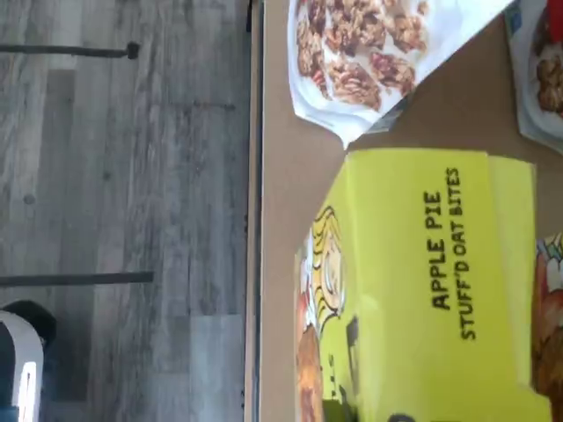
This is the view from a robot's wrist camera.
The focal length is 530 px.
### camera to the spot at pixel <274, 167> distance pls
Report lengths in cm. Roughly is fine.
about 29 cm

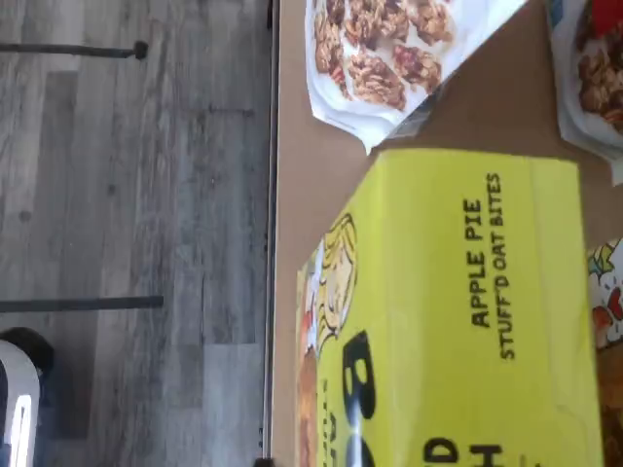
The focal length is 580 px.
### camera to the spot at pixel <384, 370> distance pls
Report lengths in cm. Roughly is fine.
about 12 cm

